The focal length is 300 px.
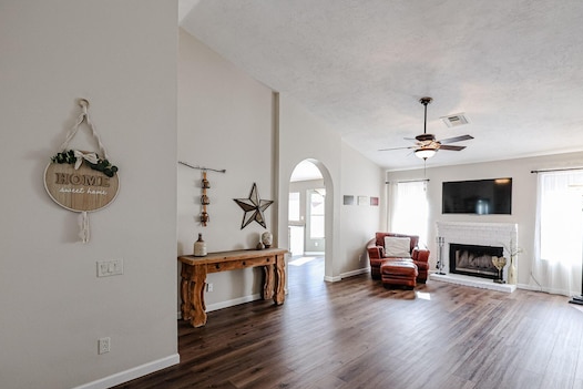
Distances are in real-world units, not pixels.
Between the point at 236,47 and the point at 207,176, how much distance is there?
5.80ft

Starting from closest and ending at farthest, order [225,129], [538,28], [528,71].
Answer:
[538,28] → [528,71] → [225,129]

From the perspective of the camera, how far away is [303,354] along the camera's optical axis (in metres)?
2.83

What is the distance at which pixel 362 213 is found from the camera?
6873mm

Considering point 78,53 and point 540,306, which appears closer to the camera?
point 78,53

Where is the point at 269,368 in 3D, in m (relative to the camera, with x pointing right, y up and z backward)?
(-0.19, -1.55, -2.55)

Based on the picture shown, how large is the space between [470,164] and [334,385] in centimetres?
569

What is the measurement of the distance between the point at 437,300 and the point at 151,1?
5277 millimetres

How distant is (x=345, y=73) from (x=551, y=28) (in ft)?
6.77

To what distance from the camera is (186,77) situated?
3938 mm

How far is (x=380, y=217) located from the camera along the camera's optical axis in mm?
7565

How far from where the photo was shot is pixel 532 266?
5.46 m

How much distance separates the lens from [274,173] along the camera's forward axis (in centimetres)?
494

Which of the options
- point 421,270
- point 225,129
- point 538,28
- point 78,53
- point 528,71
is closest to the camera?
point 78,53

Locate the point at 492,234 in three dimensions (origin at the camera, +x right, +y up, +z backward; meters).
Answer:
(3.94, -0.80, -5.83)

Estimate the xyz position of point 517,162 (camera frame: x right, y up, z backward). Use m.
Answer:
(4.31, 0.60, -5.76)

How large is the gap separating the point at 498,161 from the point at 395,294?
136 inches

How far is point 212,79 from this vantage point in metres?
4.21

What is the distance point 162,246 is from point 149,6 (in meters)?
2.04

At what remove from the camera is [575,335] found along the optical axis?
3.40 meters

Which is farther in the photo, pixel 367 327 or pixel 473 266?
pixel 473 266

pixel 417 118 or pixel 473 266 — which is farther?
pixel 473 266

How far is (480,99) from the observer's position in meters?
4.01
